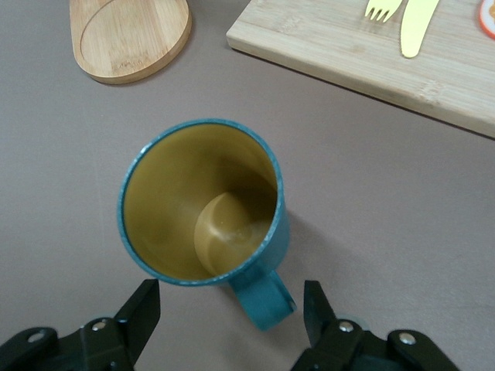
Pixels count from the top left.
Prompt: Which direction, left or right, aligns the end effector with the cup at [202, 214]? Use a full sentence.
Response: Horizontally, the cup at [202, 214] is offset from the gripper to the left.

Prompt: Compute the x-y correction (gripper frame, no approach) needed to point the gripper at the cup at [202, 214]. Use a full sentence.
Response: The alignment correction needed for the cup at [202, 214] in the tool frame is 2.5 centimetres to the left and 3.8 centimetres up.

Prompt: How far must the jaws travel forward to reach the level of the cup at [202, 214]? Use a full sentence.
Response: In the gripper's forward direction, the gap from the tips to the cup at [202, 214] measures 6.2 centimetres.

